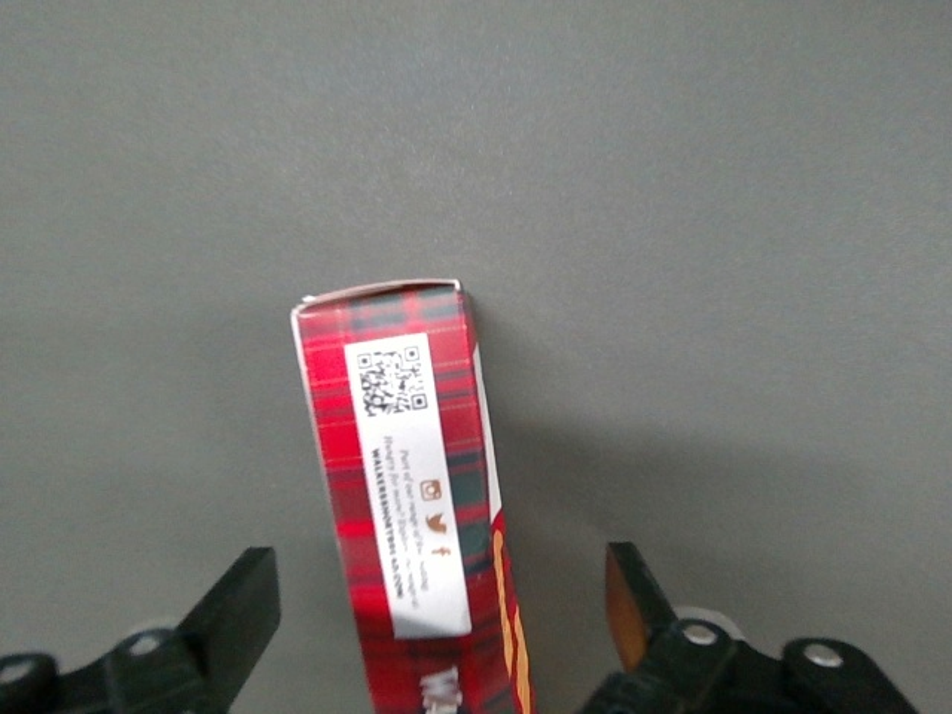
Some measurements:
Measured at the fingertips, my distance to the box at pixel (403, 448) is 45 millimeters.
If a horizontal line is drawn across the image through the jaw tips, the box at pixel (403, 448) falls above it.
